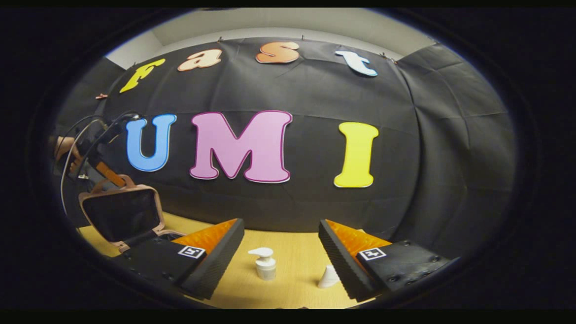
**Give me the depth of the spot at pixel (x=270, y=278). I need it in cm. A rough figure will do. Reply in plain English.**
The spot at pixel (x=270, y=278) sits 31 centimeters from the camera.

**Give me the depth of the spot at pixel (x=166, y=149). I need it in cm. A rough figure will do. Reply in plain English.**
The spot at pixel (x=166, y=149) sits 49 centimeters from the camera.

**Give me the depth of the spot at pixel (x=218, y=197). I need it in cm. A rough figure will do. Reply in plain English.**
The spot at pixel (x=218, y=197) sits 54 centimeters from the camera.

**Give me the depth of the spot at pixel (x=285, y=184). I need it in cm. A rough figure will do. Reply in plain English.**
The spot at pixel (x=285, y=184) sits 54 centimeters from the camera.

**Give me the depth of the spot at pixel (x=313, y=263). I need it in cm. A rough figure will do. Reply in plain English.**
The spot at pixel (x=313, y=263) sits 41 centimeters from the camera.

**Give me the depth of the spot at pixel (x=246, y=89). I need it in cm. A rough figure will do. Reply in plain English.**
The spot at pixel (x=246, y=89) sits 53 centimeters from the camera.

